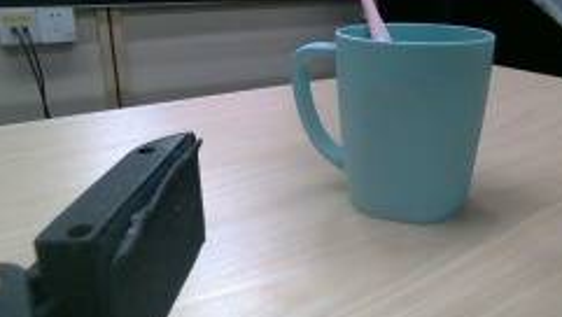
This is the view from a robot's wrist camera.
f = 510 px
From the image, the width of the teal cup is estimated at 10.8 cm.
The depth of the teal cup is 24.7 cm.
